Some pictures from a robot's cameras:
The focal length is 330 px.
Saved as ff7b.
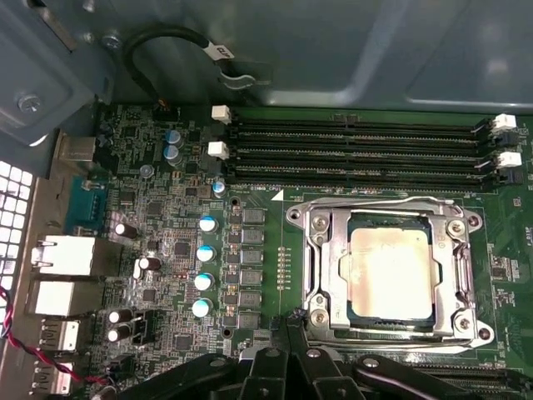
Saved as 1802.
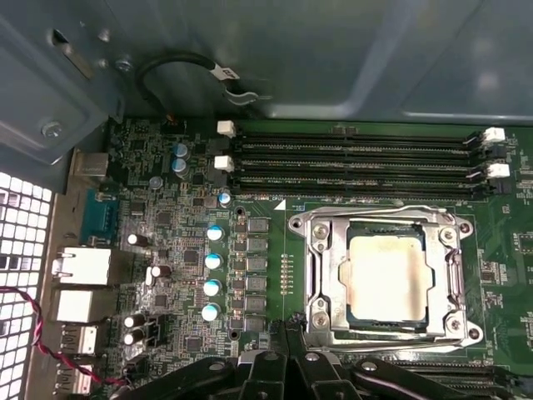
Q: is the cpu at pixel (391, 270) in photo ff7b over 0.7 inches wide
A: Yes
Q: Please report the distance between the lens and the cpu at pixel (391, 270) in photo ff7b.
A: 6.4 inches
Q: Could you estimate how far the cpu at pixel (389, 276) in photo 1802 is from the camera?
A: 6.8 inches
